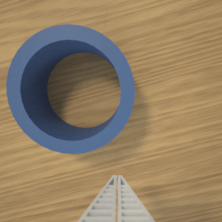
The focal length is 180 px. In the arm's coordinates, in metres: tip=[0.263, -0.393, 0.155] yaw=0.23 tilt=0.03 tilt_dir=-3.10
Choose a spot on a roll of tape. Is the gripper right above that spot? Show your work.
Roll of tape: pixel (34, 86)
Going straight down, the gripper lands at: (120, 143)
Offset right in the picture ~ -0.075 m
Offset up in the picture ~ 0.058 m
Picture right, in the arm's axes = (cos(yaw), sin(yaw)) = (cos(0.23), sin(0.23)) = (0.974, 0.228)
Picture up, in the arm's axes = (-sin(yaw), cos(yaw)) = (-0.228, 0.974)
Move = offset right * picture right + offset up * picture up = -0.075 * (0.974, 0.228) + 0.058 * (-0.228, 0.974) = (-0.086, 0.039) m
New position = tip + move = (0.263, -0.393) + (-0.086, 0.039) = (0.177, -0.354) m
Length of the move = sqrt((-0.086)**2 + 0.039**2) = 0.094 m
Lined up (within 0.02 m)? 0.094 >= 0.02, so no
